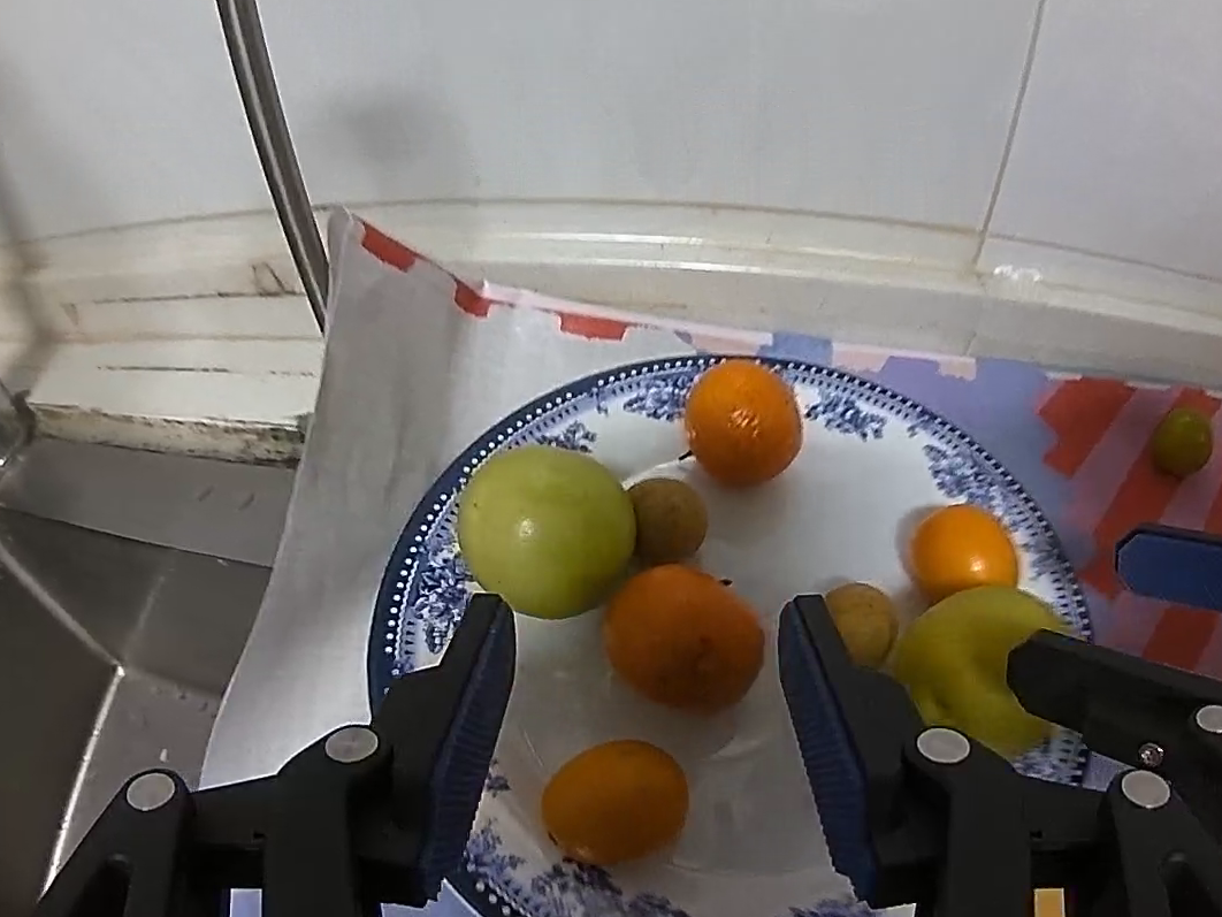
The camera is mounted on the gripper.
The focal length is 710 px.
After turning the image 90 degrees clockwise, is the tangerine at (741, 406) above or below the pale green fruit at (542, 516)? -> Below
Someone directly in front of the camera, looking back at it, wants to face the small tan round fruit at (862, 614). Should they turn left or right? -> Left
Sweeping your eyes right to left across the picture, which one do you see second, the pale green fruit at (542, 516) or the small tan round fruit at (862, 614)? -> The pale green fruit
